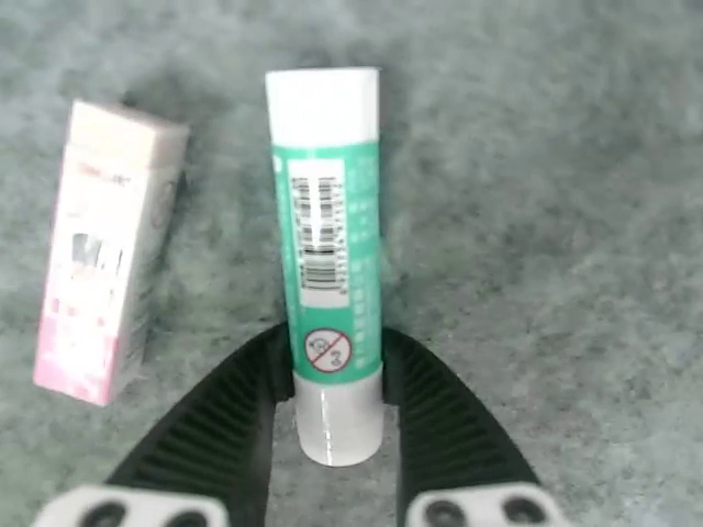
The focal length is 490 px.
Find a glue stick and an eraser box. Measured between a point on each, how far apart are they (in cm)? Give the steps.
Glue stick: at (325, 220), depth: about 9.1 cm
Eraser box: at (105, 247), depth: about 9.4 cm
Offset across the image: about 4.2 cm
Depth offset = 9.4 - 9.1 = 0.3 cm
Total distance = sqrt(offset across the image^2 + depth offset^2) = sqrt(4.2^2 + 0.3^2) = 4.2 cm
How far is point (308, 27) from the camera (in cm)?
9.6
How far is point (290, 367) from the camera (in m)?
0.113
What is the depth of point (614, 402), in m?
0.131
